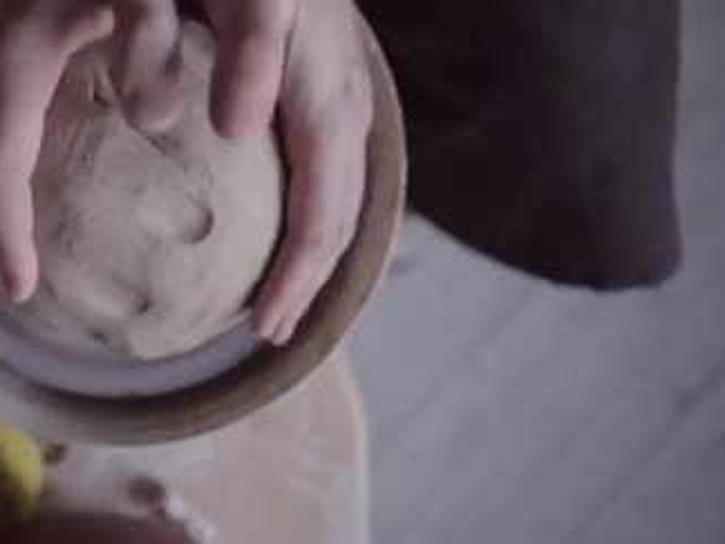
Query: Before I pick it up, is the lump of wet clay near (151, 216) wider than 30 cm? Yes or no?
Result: no
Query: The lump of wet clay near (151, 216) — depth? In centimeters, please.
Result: 89.0 cm
